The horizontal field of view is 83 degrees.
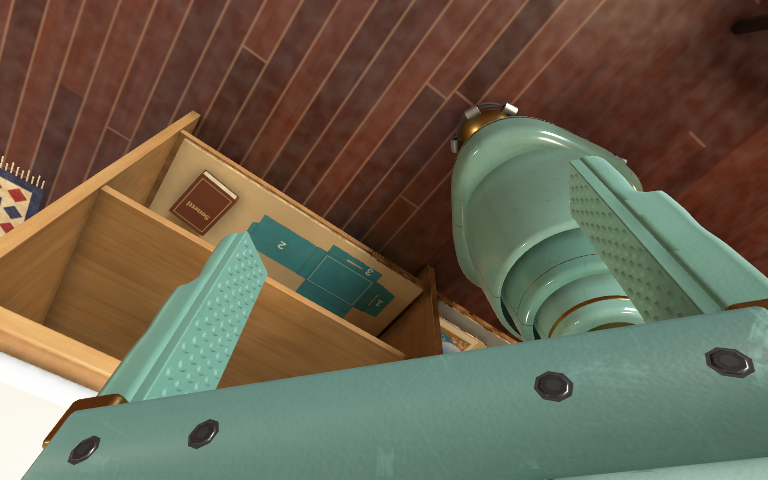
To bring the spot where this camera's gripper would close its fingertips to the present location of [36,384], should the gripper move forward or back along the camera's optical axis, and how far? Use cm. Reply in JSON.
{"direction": "forward", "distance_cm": 37.9}

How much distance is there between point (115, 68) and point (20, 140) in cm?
40.1

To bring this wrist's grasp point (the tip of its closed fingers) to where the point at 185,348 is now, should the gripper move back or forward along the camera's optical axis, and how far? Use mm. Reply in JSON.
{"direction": "back", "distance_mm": 43}

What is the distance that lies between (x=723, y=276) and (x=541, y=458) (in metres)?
0.058

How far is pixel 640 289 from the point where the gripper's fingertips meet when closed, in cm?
7.6

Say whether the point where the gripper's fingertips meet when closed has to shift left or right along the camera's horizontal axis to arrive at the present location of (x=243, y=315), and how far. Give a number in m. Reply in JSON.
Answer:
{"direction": "left", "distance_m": 0.053}

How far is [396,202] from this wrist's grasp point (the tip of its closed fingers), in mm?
1177

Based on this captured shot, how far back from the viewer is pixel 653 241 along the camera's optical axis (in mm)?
95

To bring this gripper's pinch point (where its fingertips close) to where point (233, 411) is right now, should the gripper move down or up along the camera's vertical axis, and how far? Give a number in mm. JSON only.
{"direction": "down", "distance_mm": 33}

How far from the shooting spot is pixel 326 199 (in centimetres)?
132.7

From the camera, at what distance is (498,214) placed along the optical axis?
0.861 meters

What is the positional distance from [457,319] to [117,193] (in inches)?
38.72

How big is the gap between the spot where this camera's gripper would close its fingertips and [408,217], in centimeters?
120.1

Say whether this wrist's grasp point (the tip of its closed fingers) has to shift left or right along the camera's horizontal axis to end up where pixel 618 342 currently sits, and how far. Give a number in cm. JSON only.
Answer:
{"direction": "right", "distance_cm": 2.5}

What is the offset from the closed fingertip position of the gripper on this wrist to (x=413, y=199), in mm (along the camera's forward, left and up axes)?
(1164, -82, 117)

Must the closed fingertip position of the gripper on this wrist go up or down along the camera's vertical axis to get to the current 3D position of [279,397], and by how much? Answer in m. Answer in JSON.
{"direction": "down", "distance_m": 0.030}

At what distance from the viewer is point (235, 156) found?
1264 millimetres

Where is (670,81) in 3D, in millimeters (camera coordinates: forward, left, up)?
(1114, -735, 407)

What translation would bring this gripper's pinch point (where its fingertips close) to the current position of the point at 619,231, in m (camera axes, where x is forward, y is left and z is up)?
(-0.046, -0.051, -0.004)

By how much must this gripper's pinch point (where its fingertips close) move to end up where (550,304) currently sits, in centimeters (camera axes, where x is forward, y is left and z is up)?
(57.1, -27.0, -11.4)
